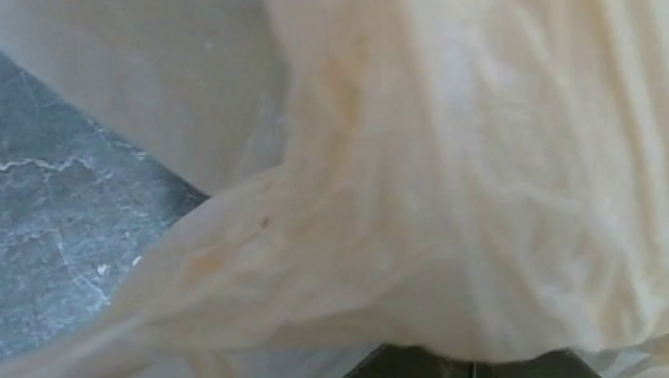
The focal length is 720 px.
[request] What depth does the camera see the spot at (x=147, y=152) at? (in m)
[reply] 0.168 m
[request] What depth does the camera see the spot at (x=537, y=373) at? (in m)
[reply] 0.084 m
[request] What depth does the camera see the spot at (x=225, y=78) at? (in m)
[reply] 0.160 m
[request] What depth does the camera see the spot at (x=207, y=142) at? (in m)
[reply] 0.162 m
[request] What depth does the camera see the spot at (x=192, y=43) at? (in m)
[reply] 0.161 m
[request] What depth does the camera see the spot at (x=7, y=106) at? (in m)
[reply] 0.166 m
